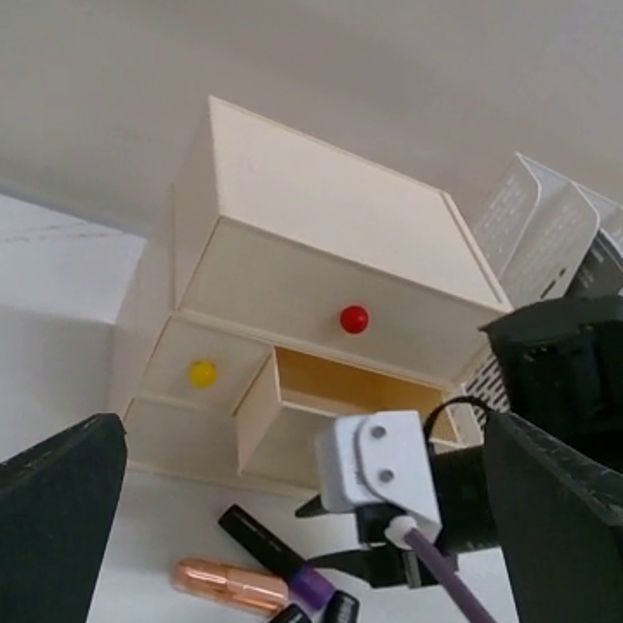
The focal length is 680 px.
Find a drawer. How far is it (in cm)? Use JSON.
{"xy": [203, 368], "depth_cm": 46.3}
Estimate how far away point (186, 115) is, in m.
0.703
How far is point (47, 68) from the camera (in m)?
0.650
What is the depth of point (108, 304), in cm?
65.6
